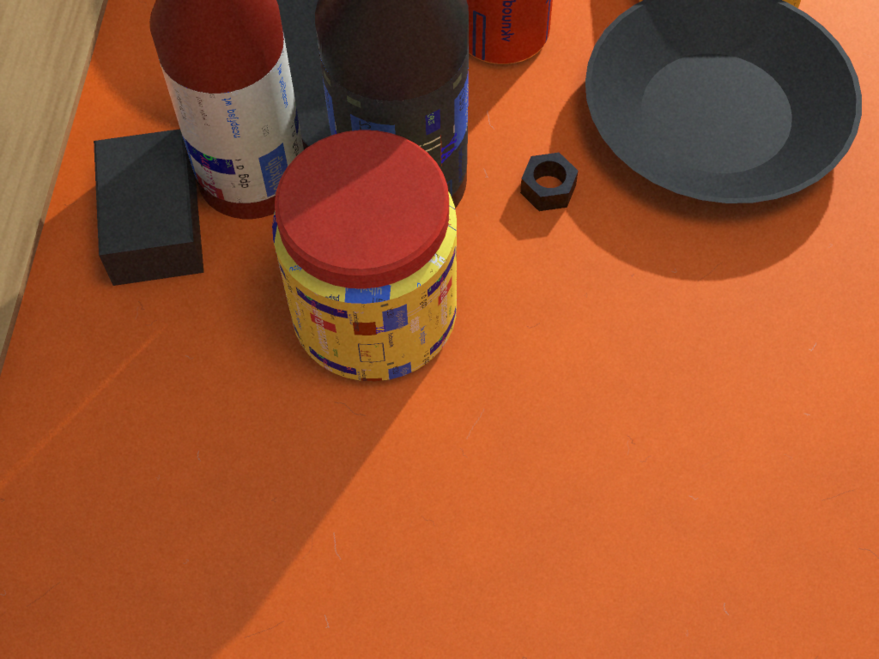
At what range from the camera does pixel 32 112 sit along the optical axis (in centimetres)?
69.6

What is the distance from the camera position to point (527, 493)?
23.49 inches

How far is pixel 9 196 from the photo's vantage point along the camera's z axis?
0.671 meters

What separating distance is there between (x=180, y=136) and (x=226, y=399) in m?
0.138

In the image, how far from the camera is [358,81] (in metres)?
0.564

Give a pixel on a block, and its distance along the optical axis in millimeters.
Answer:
(147, 208), 635 millimeters

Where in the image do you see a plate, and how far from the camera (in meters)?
[724,97], 0.698 meters

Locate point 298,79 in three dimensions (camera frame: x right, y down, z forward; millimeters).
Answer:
(-76, -135, 702)

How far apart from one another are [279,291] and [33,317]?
0.400ft

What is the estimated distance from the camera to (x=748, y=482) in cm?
59.8

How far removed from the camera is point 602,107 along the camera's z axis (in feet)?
2.219

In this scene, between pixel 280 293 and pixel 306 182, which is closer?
pixel 306 182

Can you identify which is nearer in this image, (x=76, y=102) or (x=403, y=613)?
(x=403, y=613)

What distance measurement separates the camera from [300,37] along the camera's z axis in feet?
2.350

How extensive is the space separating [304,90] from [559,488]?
0.260 m

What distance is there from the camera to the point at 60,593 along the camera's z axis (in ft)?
1.894

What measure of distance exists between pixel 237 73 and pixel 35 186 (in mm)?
163

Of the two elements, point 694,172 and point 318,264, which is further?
point 694,172

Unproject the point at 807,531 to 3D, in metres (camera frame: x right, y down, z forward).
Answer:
(0.166, 0.091, 0.586)
